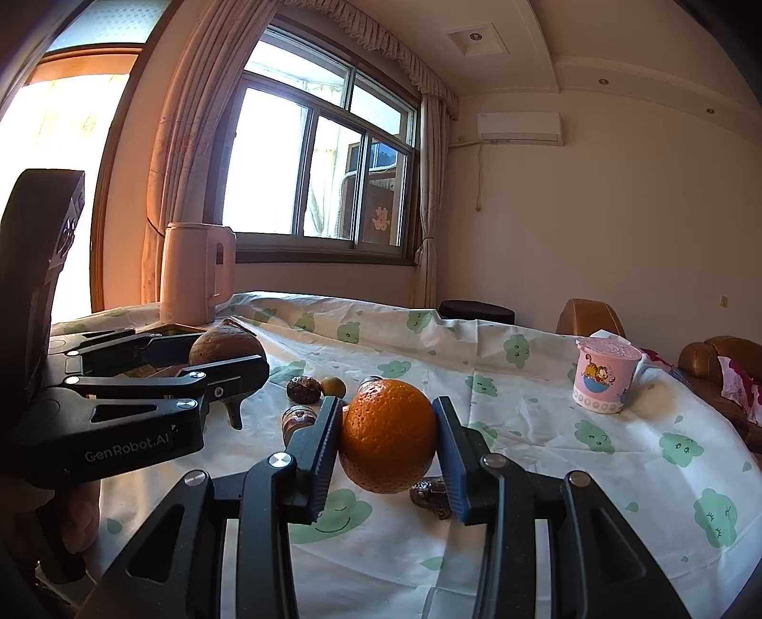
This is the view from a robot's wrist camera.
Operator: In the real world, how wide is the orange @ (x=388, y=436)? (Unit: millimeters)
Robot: ~34 millimeters
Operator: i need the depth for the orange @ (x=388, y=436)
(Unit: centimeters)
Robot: ~9.4 centimeters
